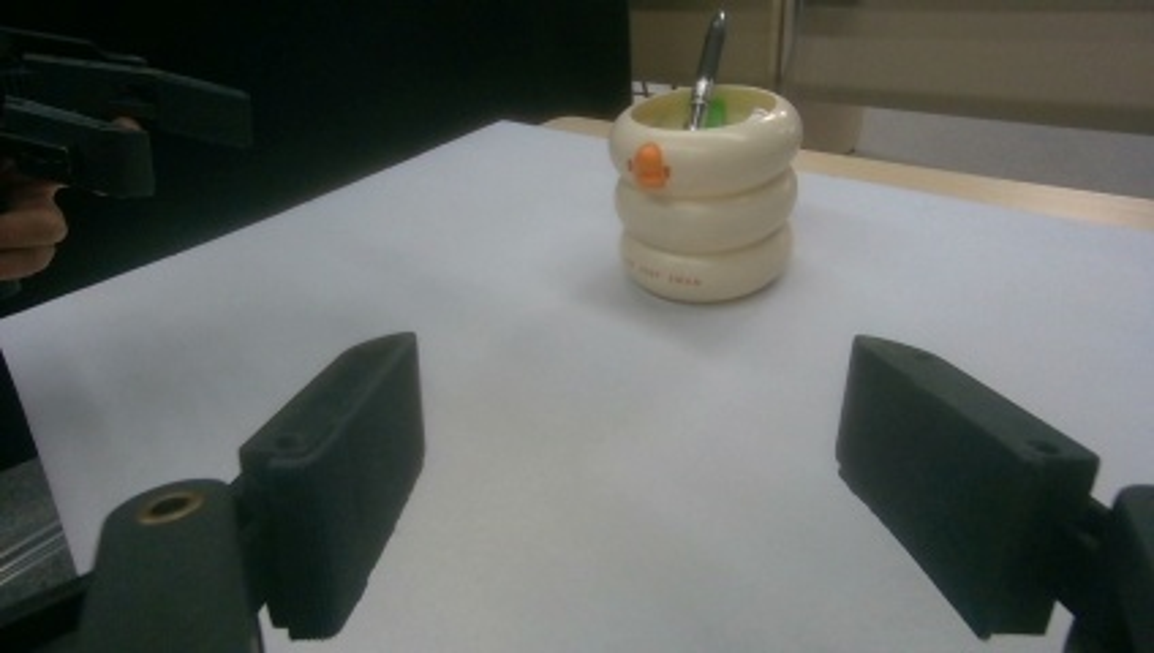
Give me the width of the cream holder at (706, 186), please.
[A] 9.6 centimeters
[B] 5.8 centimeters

A

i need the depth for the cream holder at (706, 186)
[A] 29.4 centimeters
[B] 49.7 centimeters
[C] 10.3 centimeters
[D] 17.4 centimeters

A

